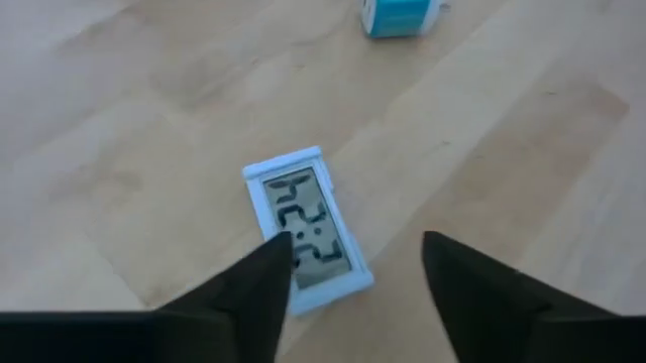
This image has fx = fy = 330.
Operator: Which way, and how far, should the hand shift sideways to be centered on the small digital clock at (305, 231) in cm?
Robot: The horizontal offset in the image from the tool tip to the small digital clock at (305, 231) is 1.8cm left.
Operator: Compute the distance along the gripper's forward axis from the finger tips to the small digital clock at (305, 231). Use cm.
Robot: Moving straight along its axis, the tool tip reaches the level of the small digital clock at (305, 231) after 2.0cm.
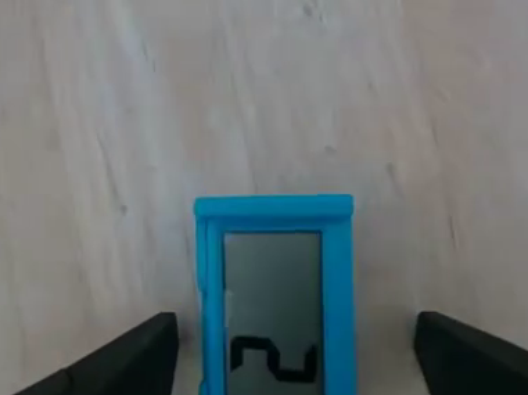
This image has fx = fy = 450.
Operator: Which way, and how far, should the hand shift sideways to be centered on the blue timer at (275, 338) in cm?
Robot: The horizontal offset in the image from the tool tip to the blue timer at (275, 338) is 0.6cm left.
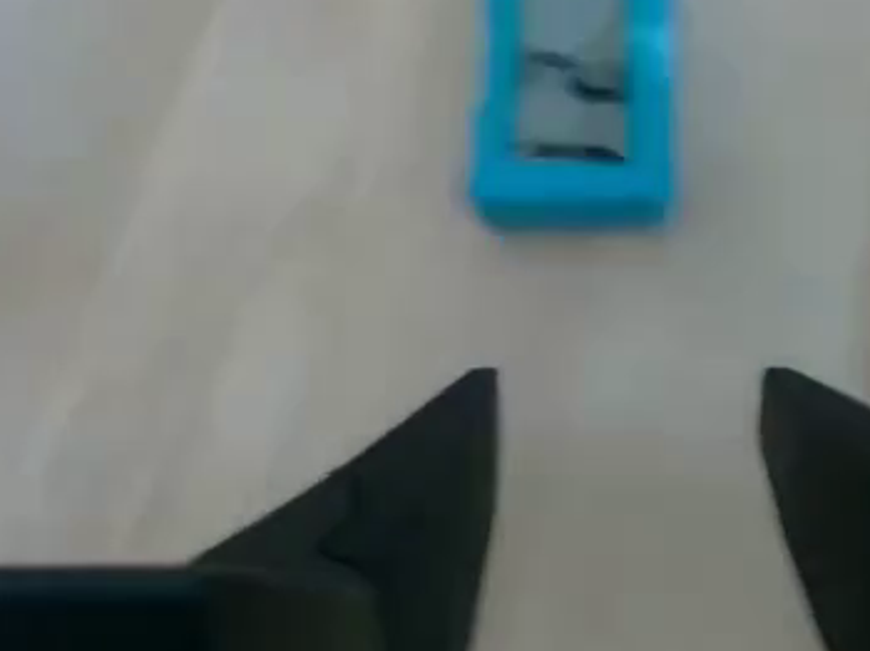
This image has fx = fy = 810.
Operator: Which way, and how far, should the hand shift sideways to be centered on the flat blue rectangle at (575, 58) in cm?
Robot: The horizontal offset in the image from the tool tip to the flat blue rectangle at (575, 58) is 0.6cm left.
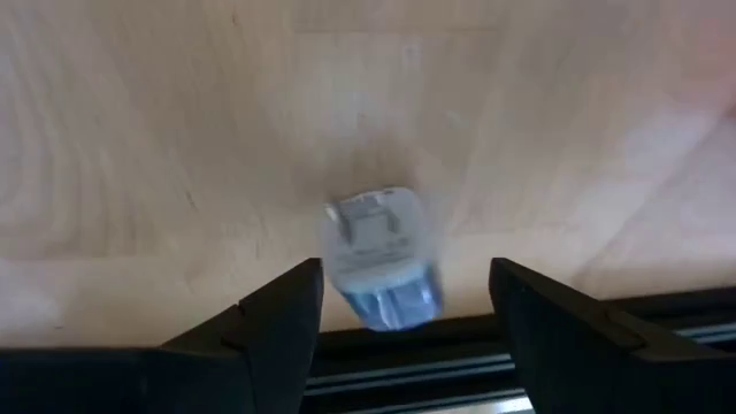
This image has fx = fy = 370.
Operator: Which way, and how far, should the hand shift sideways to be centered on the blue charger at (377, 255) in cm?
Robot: The horizontal offset in the image from the tool tip to the blue charger at (377, 255) is 0.8cm left.
